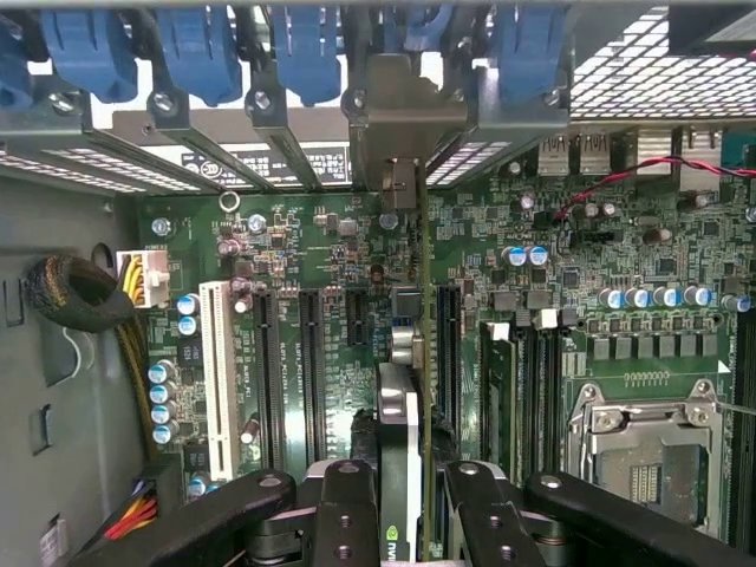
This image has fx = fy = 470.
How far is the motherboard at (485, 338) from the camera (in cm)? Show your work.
Physical span ≈ 27.5 cm
Opposite edges: (148, 313), (737, 358)
Apparent span = sqrt((737 - 148)^2 + (358 - 313)^2) = 591 px
Depth = focal length * physical span / apparent span = 470 * 27.5 / 591 = 21.9 cm
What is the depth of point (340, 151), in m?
0.134
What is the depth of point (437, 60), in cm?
9.7
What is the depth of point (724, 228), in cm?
21.4
